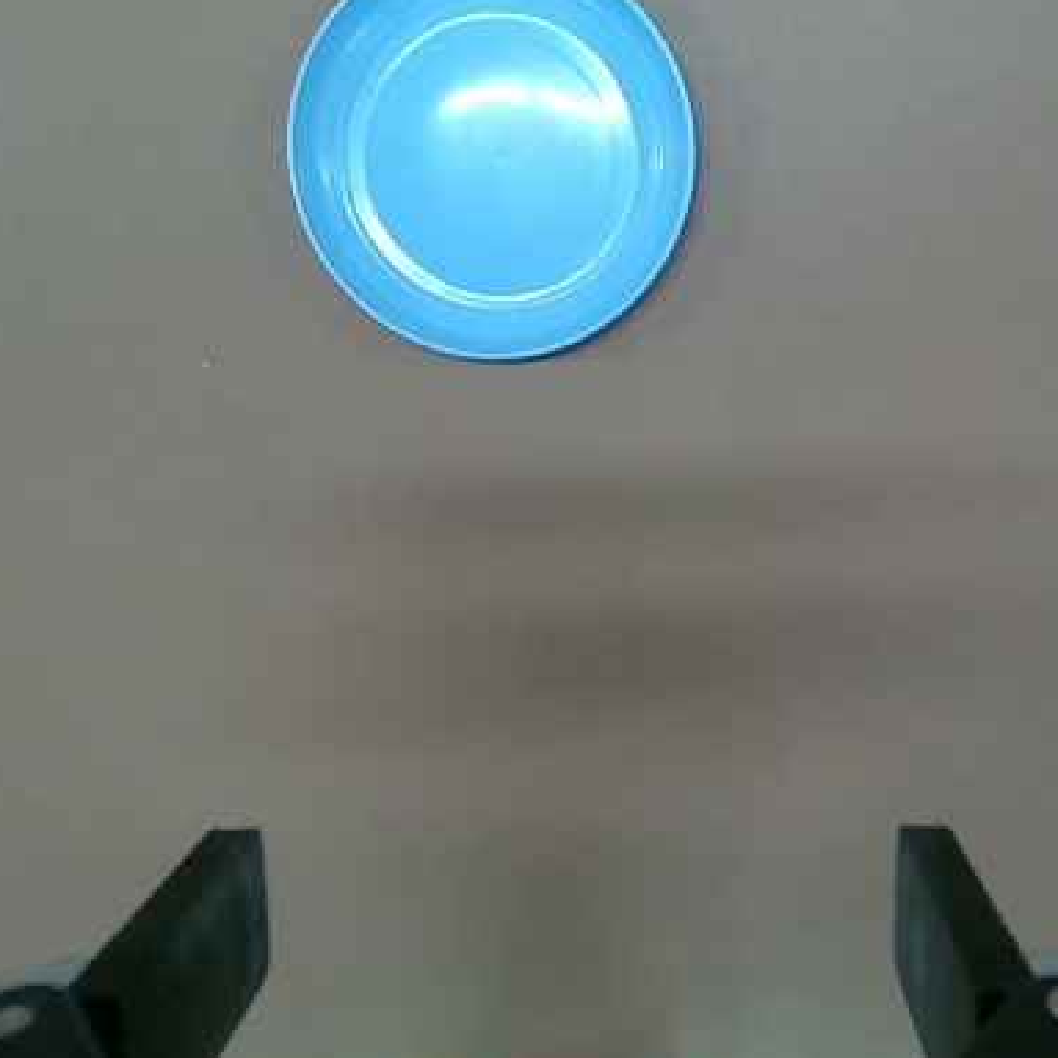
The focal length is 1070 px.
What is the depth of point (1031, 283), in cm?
54.4
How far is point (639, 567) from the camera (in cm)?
57.9
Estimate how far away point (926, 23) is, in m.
0.520
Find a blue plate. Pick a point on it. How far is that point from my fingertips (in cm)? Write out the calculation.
Where the fingertips would meet: at (585, 850), depth ~ 16.4 cm
Blue plate: at (493, 114), depth ~ 52.8 cm
Forward = object depth - fingertip depth = 52.8 - 16.4 = 36.4 cm
Right of the fingertips ~ -6.8 cm
Down from the fingertips ~ -22.6 cm
Straight-line distance = sqrt(forward**2 + right**2 + down**2) = sqrt(36.4**2 + (-6.8)**2 + (-22.6)**2) = 43.4 cm
